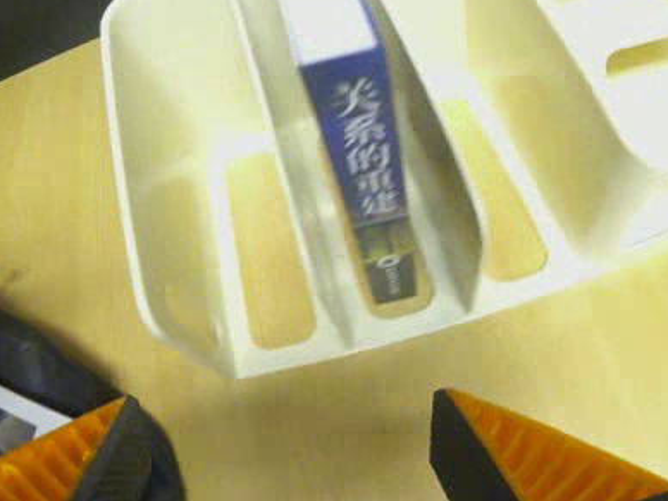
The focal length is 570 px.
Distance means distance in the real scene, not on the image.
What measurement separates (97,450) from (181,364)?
0.274 metres

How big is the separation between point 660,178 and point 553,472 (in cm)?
19.3

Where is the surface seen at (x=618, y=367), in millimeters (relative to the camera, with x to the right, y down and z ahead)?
(184, 89, 315)

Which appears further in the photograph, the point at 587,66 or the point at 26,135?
the point at 26,135

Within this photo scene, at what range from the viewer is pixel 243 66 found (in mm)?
383

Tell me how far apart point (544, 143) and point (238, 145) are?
24.9 centimetres

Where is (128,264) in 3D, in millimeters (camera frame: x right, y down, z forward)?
(-168, 16, 431)

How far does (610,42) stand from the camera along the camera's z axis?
0.248m

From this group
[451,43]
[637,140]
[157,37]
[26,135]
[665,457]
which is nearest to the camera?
[637,140]

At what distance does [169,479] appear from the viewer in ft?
1.097

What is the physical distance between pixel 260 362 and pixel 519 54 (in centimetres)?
28.8

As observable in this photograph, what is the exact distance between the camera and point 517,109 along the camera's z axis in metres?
0.364

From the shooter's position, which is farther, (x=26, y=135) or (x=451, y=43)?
(x=26, y=135)

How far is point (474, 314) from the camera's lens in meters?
0.354

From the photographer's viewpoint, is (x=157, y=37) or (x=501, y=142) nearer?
(x=157, y=37)

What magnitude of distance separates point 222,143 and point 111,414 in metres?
0.349

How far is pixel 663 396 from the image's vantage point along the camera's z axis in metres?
0.299

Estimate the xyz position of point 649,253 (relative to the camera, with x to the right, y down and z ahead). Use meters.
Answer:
(0.223, 0.009, 0.343)

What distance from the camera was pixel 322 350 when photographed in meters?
0.367

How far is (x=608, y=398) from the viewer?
0.309 meters

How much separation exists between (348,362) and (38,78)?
1.789ft

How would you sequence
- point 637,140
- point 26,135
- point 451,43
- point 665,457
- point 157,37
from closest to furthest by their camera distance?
point 637,140
point 665,457
point 157,37
point 451,43
point 26,135

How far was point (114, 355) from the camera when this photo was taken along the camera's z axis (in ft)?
1.298
